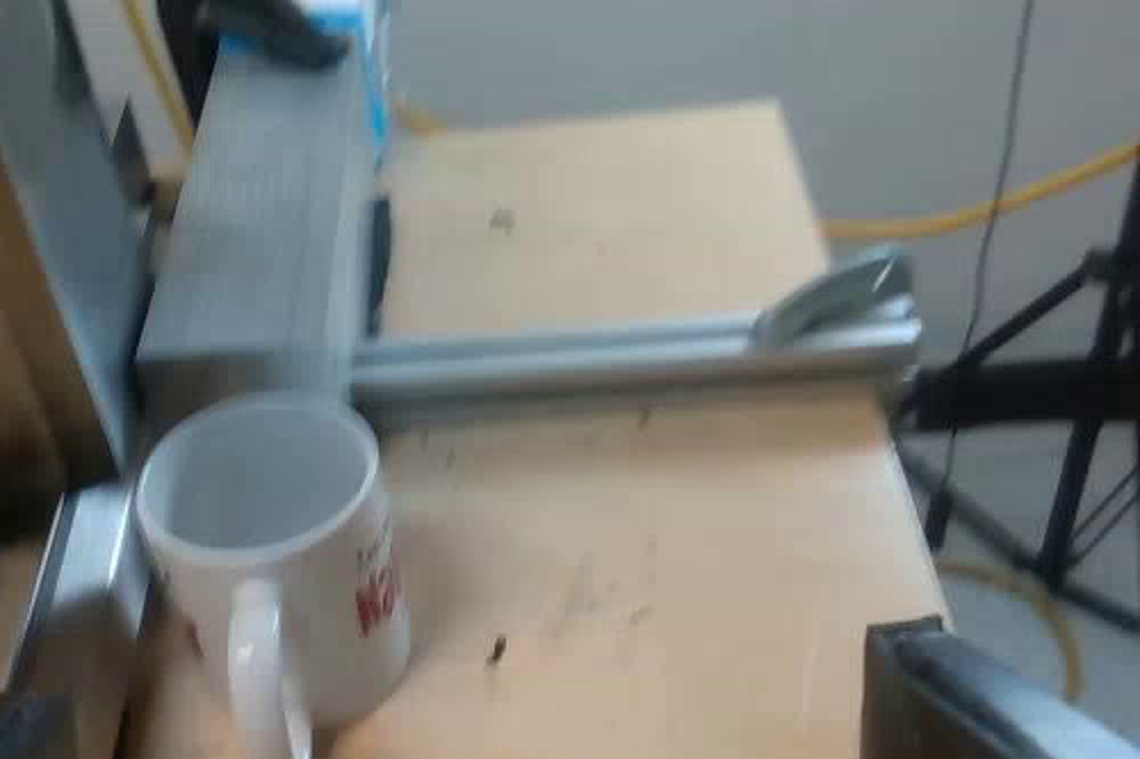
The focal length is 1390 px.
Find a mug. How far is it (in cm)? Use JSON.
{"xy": [279, 557], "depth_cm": 43.4}
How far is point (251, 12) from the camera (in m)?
0.764
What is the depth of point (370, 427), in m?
0.615
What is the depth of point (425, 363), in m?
0.599
